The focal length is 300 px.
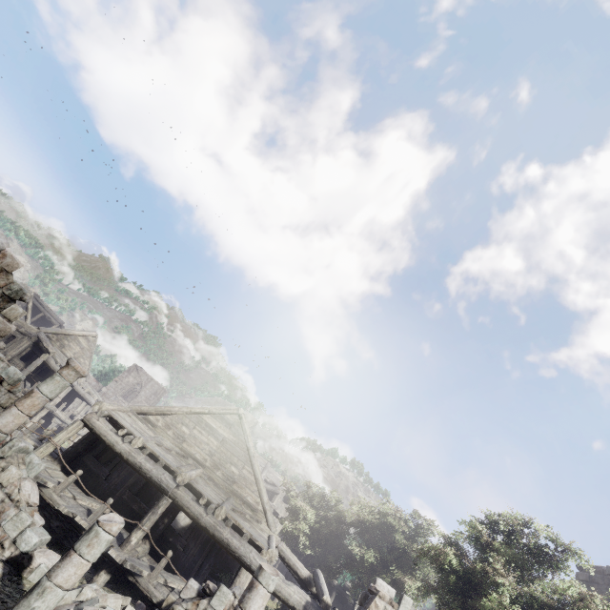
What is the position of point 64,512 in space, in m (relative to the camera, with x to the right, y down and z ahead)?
(-7.46, 6.43, 9.45)

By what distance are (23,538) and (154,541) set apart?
4947 mm

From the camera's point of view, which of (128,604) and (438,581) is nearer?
(128,604)

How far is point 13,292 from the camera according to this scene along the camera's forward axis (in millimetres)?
7957

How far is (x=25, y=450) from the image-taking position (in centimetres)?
914

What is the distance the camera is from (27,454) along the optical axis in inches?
366

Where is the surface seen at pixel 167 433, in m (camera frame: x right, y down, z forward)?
(-6.46, 6.02, 14.31)

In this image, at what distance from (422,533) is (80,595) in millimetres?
21249

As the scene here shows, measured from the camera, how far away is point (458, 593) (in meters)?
10.1

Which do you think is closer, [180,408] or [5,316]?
[5,316]

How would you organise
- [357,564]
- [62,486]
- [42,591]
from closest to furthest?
1. [42,591]
2. [62,486]
3. [357,564]

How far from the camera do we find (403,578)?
19.4 m

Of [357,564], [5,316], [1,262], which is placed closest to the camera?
[1,262]

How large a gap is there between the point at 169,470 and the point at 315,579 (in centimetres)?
729

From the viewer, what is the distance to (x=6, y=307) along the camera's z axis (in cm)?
810

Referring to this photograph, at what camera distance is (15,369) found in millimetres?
9562

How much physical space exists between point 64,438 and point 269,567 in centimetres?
925

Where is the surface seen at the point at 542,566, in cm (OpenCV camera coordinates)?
(799, 879, 1024)

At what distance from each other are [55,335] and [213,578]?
21602mm

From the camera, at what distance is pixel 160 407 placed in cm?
1477

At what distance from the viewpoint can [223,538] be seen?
34.7 ft

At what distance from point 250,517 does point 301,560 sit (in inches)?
619

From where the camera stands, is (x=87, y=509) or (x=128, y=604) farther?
(x=87, y=509)
